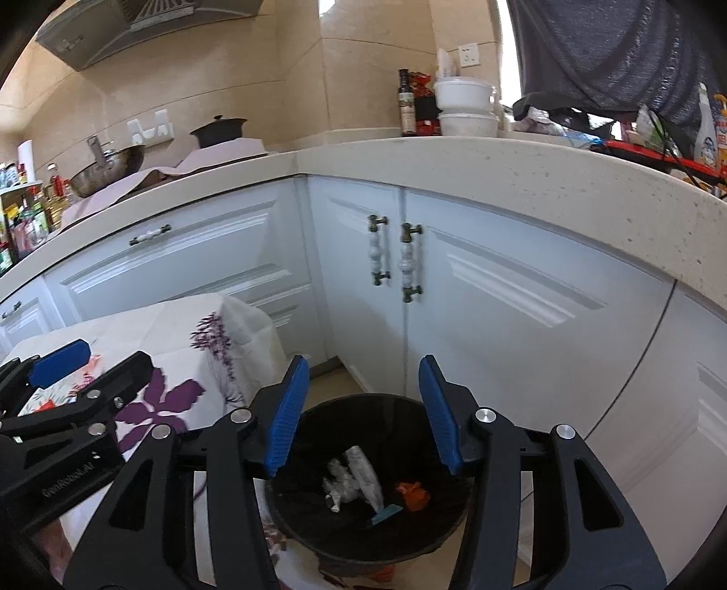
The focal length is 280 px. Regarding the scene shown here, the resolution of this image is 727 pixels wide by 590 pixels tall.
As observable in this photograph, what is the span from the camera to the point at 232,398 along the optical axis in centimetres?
31.1

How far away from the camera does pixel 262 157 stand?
592 millimetres

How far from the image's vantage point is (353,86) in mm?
683

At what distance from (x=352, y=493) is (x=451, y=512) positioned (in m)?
0.178

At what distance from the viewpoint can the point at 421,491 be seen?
378 millimetres

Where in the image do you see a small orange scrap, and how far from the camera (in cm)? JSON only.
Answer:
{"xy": [413, 494], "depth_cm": 37.5}

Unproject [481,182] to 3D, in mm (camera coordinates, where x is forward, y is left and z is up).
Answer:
(222, -104, 99)

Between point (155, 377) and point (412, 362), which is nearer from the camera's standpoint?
point (155, 377)

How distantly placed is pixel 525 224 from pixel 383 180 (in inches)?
8.06

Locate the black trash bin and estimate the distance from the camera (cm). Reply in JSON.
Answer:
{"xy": [368, 482], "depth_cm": 39.4}

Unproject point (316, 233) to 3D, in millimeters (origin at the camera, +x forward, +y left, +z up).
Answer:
(744, 129, 161)

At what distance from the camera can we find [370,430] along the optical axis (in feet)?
1.423

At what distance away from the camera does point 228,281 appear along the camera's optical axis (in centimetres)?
69.2

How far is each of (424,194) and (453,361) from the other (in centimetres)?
24.2

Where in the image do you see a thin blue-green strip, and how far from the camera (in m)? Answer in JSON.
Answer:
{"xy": [386, 513], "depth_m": 0.348}

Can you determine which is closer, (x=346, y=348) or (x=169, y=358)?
(x=169, y=358)

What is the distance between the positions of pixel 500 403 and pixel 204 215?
2.352 ft

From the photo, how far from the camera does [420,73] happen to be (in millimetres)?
656

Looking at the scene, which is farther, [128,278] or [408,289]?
[128,278]

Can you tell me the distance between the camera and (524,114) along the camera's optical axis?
0.535 meters
